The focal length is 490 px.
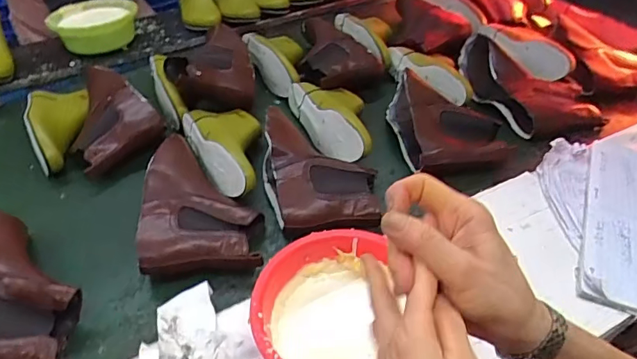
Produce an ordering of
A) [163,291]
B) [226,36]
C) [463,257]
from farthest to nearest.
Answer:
[226,36], [163,291], [463,257]

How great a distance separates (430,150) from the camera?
2.532 feet

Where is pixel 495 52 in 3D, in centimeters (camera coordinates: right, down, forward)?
(33.6, -24.2, 93.2)

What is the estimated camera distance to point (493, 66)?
2.877 feet

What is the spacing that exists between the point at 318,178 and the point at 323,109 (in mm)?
164

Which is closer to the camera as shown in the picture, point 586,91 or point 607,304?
point 607,304

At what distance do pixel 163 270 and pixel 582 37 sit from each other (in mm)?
947

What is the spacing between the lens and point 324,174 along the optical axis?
72.2 cm

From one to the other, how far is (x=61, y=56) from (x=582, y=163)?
1085mm

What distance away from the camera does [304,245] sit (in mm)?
554

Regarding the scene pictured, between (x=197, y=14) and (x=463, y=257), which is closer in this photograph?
(x=463, y=257)

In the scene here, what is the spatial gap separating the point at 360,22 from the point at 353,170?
549mm

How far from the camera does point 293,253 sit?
0.550 m

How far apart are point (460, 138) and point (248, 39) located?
1.768 ft

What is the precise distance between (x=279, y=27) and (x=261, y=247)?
2.518 ft

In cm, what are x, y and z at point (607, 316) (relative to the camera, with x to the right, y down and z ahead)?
(33.5, 15.9, 56.8)

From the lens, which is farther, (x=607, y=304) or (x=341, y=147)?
(x=341, y=147)

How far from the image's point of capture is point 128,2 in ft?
3.852

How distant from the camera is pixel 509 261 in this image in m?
0.325

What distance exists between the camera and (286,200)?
2.312 feet

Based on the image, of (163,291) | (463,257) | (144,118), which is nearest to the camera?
(463,257)

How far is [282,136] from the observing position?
0.761 m

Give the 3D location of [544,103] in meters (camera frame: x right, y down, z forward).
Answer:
(0.401, -0.135, 0.870)
